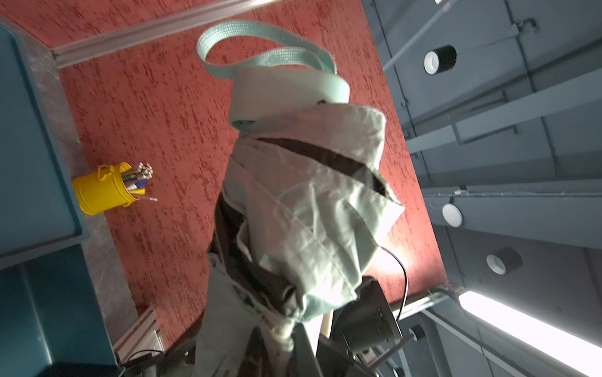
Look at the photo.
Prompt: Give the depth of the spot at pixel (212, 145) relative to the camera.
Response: 30.6 inches

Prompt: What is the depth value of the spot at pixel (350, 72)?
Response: 33.7 inches

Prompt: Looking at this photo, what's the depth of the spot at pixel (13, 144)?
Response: 7.5 inches

